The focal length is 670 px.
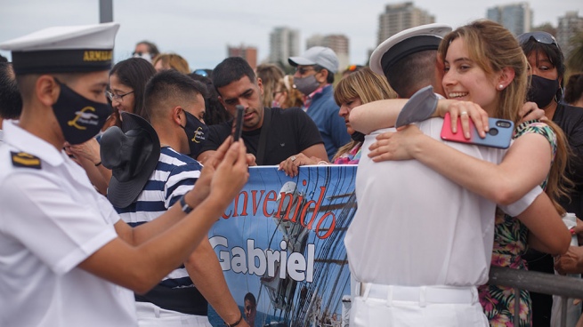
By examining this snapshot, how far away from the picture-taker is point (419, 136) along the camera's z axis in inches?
96.7

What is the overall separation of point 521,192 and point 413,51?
2.79 feet

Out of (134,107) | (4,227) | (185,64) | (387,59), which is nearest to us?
(4,227)

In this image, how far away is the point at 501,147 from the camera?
94.3 inches

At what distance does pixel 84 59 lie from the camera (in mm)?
2176

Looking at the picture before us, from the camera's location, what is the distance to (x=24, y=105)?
220 cm

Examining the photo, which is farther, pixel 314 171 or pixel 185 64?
pixel 185 64

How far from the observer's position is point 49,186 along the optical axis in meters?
1.97

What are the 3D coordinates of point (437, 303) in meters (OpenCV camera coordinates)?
(0.53, 0.51, 2.44)

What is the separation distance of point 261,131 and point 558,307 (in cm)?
267

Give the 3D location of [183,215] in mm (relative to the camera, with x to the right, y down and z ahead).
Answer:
(-408, 197, 2527)

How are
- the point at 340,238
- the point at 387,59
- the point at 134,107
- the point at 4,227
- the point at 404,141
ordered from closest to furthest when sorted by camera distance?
the point at 4,227, the point at 404,141, the point at 387,59, the point at 340,238, the point at 134,107

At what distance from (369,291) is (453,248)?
368mm

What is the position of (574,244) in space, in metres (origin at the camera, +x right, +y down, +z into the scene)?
(1.37, 0.39, 3.22)

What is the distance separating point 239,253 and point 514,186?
217cm

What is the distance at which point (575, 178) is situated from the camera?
370cm

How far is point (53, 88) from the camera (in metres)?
2.13

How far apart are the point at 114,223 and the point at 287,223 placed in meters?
1.57

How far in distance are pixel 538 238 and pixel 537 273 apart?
0.60 ft

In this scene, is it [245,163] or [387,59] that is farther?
[387,59]

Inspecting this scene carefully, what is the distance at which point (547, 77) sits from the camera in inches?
158

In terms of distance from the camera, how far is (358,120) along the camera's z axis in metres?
2.77

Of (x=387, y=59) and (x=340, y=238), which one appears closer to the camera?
(x=387, y=59)
